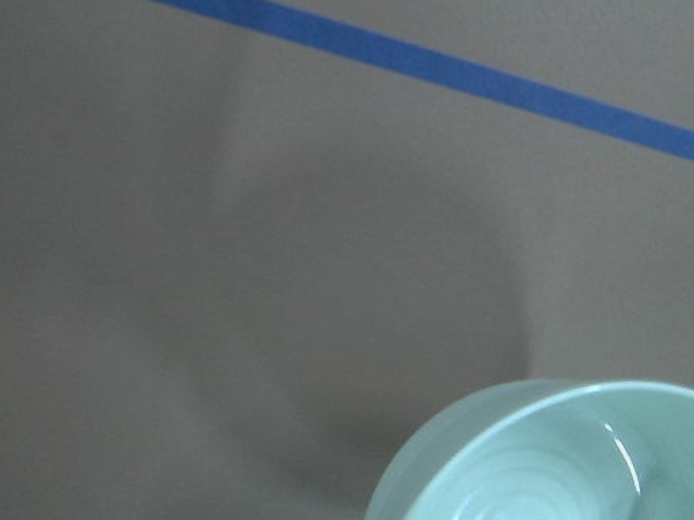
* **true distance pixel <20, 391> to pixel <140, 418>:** 1.5 in.
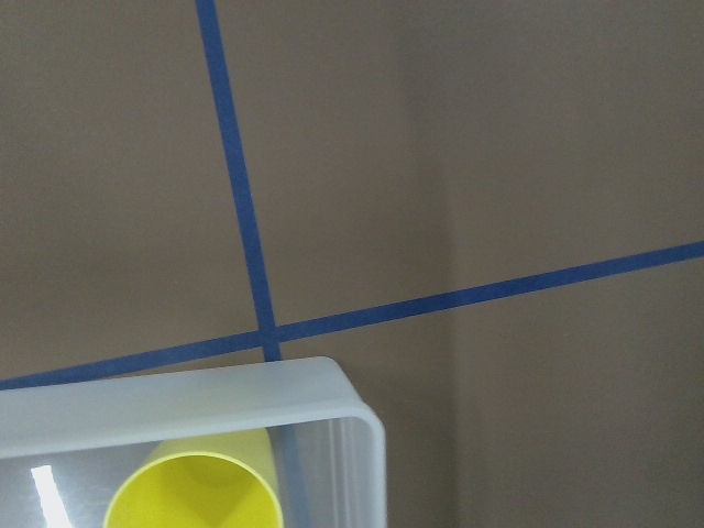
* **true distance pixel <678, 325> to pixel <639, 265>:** 2.2 in.
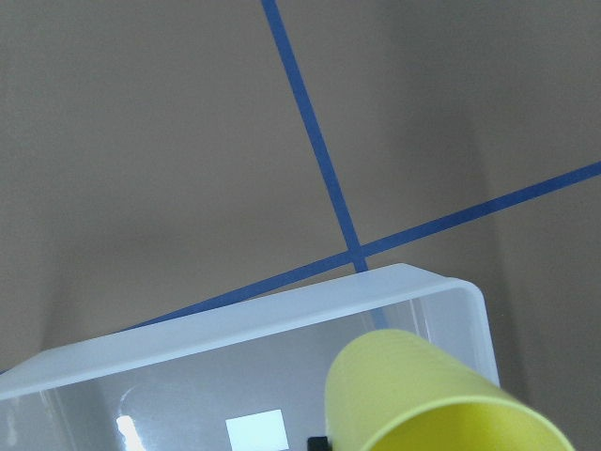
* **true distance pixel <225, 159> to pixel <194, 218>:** 2.0 in.
